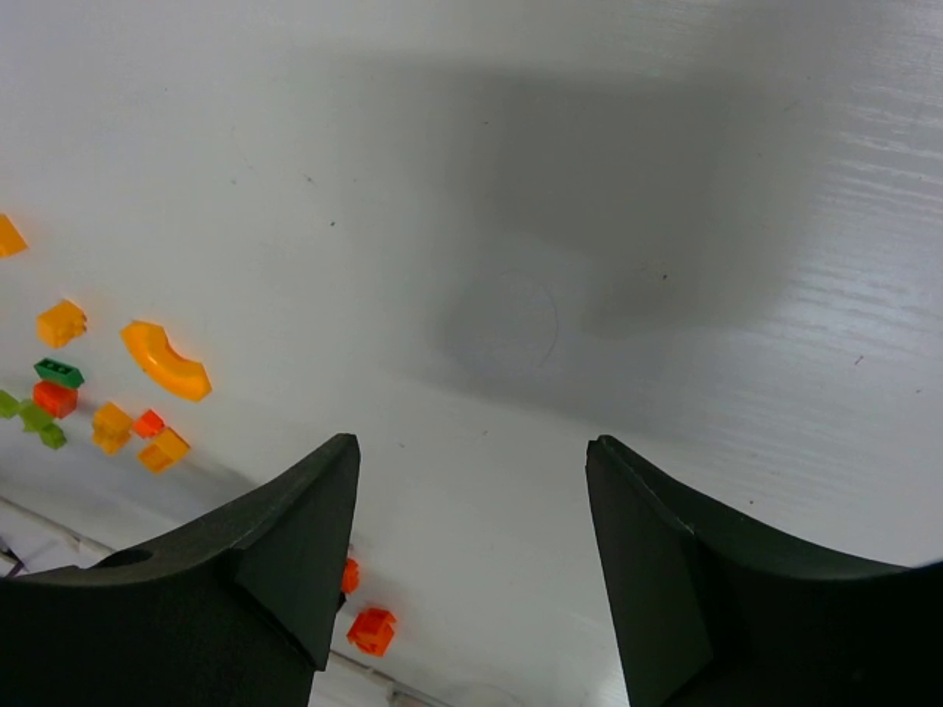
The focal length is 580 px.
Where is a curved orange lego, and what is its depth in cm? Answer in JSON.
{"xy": [181, 376], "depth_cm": 25.6}
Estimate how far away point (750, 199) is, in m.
0.132
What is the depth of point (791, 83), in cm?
11.6
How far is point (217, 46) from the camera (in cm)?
16.2
